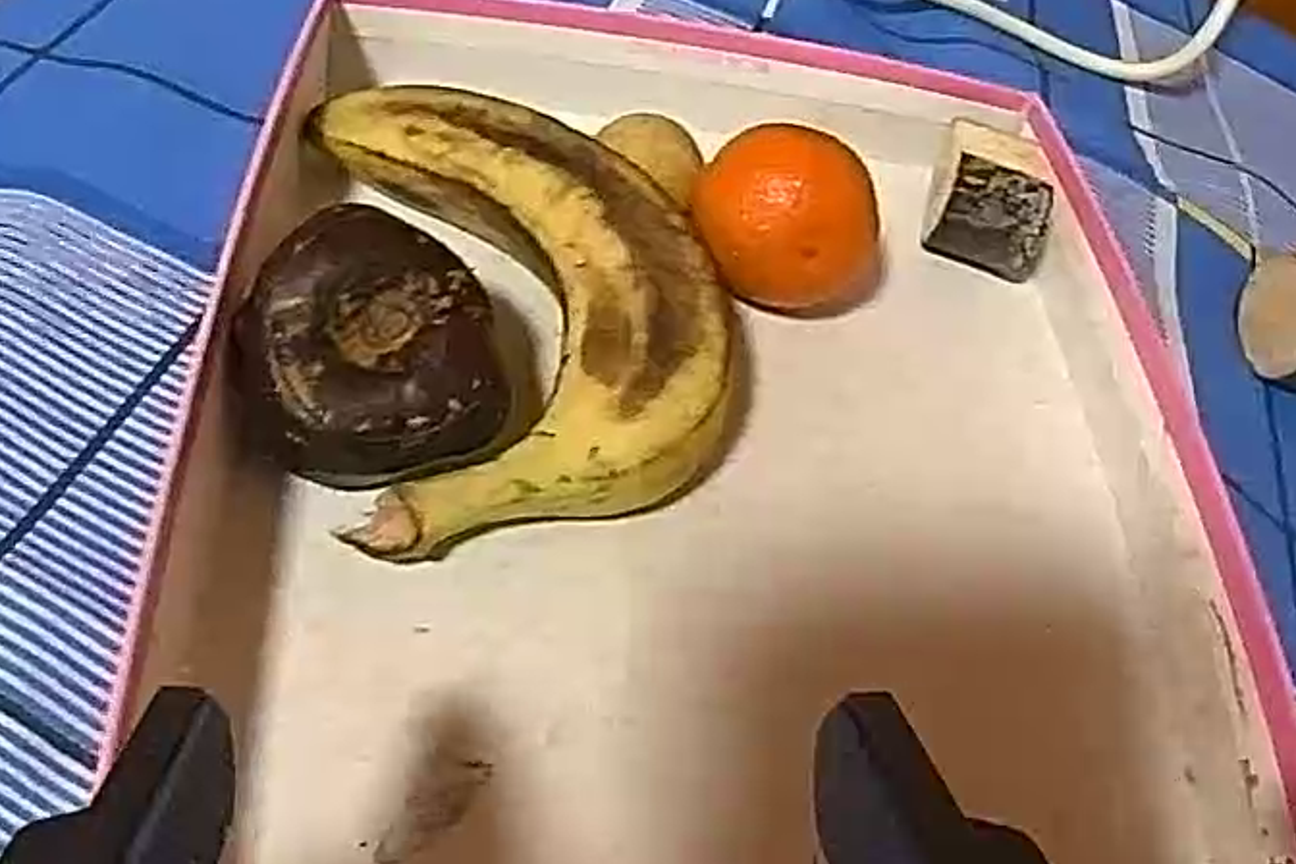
If someone looks at a mirrored copy of this photo, which side, right or left, should they search for the dark fruit at <361, 344>?
right

If you average the pixel positions of the banana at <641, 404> and the dark fruit at <361, 344>, is the result to the left or right of the dark fruit at <361, 344>?
right

